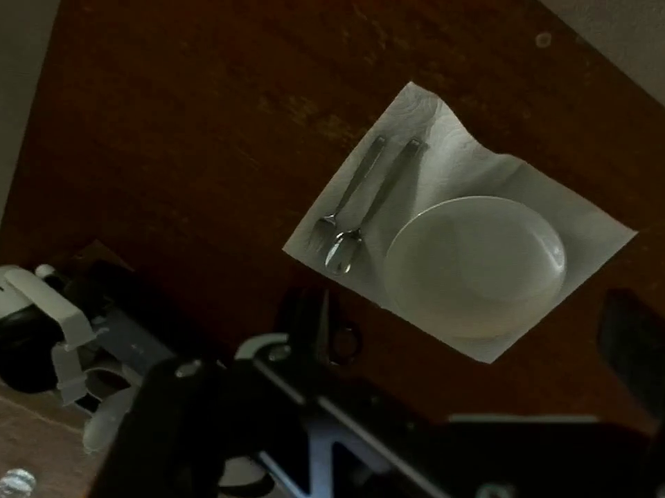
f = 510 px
the fork at (360, 176) distance from lens = 58.8 centimetres.
estimated 3D distance, pixel (368, 39) to the spoon at (388, 190) = 16.7 centimetres.
shallower of the spoon at (388, 190) and pixel (461, 45) = Pixel (461, 45).
depth to pixel (644, 220) = 57.1 centimetres.
camera range to pixel (492, 54) = 49.5 centimetres.
nearer the camera, pixel (451, 384) or pixel (575, 191) = Pixel (575, 191).
range to pixel (368, 39) = 50.5 centimetres.
